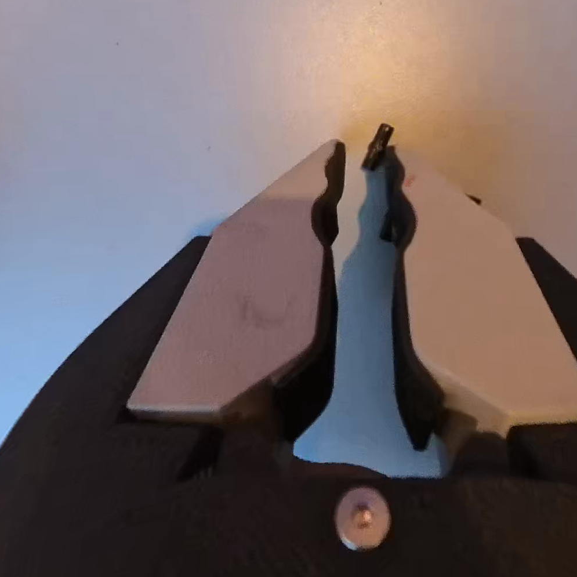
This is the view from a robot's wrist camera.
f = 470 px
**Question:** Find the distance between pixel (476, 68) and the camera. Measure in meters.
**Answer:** Looks like 0.137 meters.

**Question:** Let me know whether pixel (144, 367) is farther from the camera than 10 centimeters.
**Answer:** No.

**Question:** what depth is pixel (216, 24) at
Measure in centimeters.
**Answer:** Roughly 14.0 centimeters.

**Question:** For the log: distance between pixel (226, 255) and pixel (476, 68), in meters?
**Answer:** About 0.108 meters apart.

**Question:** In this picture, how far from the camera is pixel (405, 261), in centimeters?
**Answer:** Maybe 8.7 centimeters.

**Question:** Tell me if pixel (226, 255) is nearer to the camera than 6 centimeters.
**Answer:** No.

